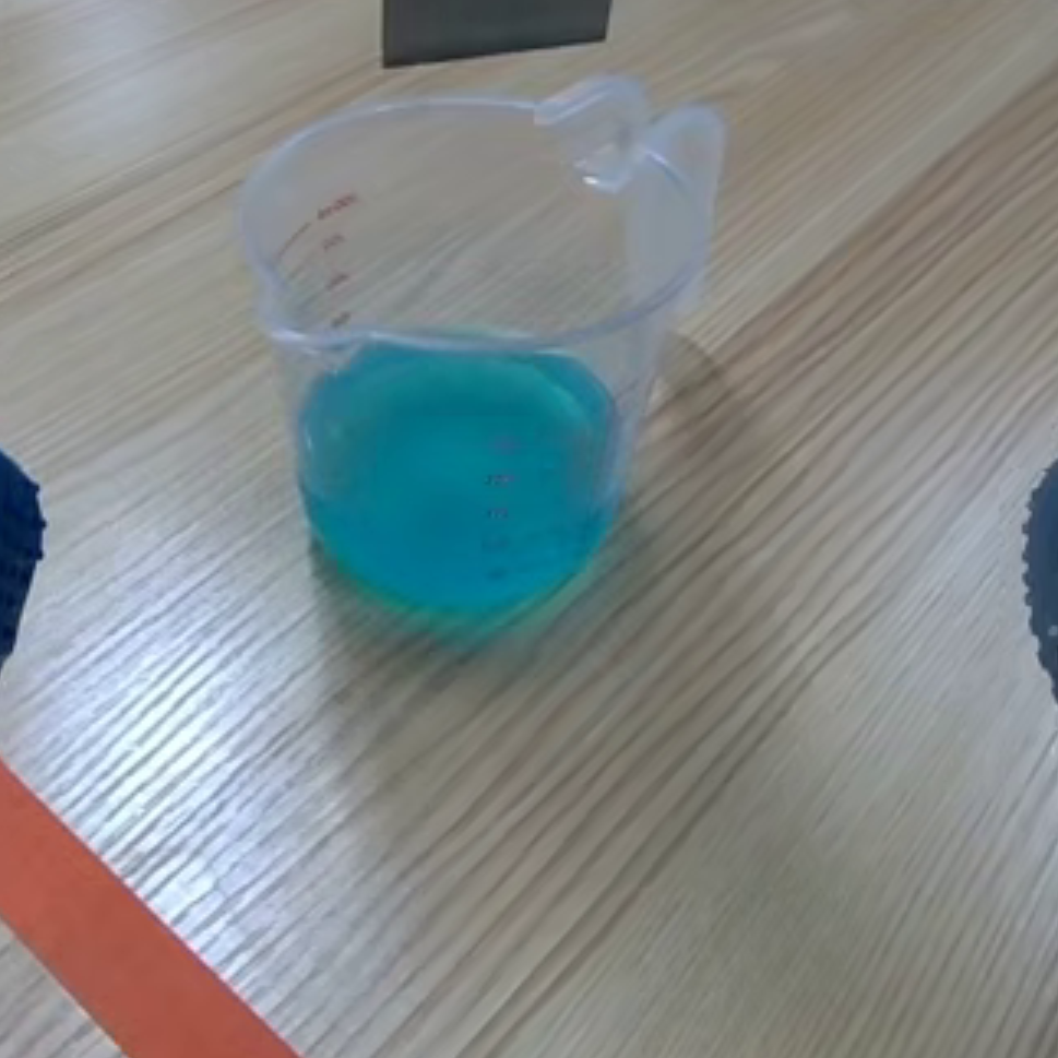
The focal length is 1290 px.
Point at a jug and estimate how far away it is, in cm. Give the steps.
Location: (476, 266)
Edges: (472, 100), (531, 594)
Span in the image = sqrt((531 - 472)^2 + (594 - 100)^2) = 498 px
True span ≈ 11.2 cm
Distance from the camera = focal length * true span / span in the image = 1290 * 11.2 / 498 = 29.0 cm
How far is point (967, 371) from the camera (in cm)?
35.9
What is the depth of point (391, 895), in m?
0.243
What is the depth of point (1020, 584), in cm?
30.7
